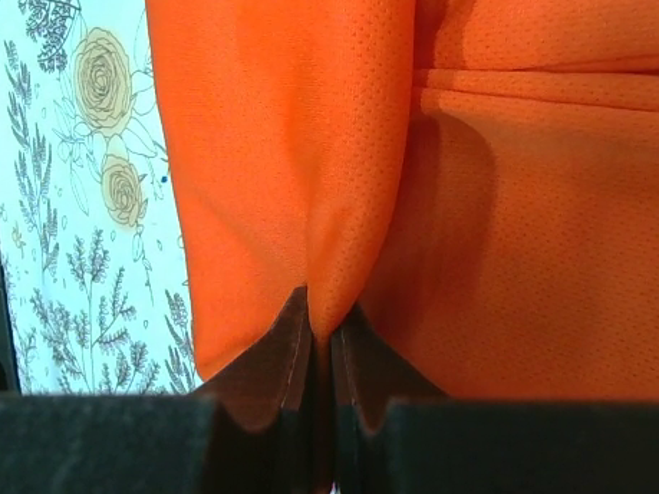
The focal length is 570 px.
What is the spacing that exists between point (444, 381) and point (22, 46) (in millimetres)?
226

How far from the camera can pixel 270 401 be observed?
78 millimetres

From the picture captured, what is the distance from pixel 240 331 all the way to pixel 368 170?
73mm

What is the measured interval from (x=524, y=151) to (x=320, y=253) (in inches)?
1.78

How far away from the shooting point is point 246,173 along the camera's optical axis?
0.466 feet

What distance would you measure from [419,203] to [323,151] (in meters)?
0.02

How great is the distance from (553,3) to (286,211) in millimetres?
72

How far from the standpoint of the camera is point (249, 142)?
141 mm

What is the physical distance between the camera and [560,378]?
11.7 cm

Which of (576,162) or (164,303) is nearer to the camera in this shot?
(576,162)

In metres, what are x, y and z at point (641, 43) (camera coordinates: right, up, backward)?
(0.053, 0.035, -0.094)

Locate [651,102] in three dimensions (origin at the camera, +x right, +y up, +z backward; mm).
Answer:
(55, 25, -95)

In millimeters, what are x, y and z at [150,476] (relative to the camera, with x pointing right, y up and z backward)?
(-11, -14, -35)

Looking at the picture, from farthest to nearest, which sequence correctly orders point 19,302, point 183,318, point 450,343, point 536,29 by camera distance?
point 19,302, point 183,318, point 450,343, point 536,29

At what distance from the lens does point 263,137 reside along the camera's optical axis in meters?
0.14

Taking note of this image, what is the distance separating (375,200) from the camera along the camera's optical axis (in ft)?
0.36

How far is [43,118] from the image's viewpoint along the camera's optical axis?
240 mm

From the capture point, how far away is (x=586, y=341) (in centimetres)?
11.2

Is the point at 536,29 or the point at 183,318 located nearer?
the point at 536,29

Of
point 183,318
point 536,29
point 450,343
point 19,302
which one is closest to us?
point 536,29

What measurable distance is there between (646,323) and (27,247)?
26.4cm

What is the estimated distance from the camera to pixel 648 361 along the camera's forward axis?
0.349ft

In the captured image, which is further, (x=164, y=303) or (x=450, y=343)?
(x=164, y=303)
